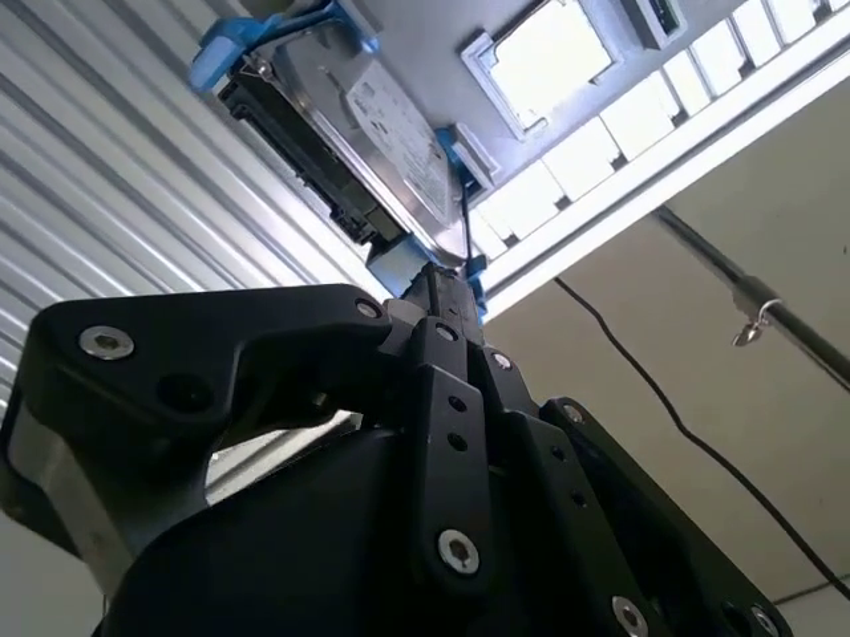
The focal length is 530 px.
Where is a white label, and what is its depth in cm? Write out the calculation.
Location: (385, 112)
Endpoints: (359, 79), (451, 200)
Size in the image = √((451 - 359)² + (200 - 79)²) = 152 px
True size ≈ 6.0 cm
Distance from the camera = focal length × true size / size in the image = 530 × 6.0 / 152 = 20.9 cm
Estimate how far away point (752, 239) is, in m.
1.217
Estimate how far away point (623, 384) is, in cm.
145.1
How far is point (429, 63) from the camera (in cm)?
27.6
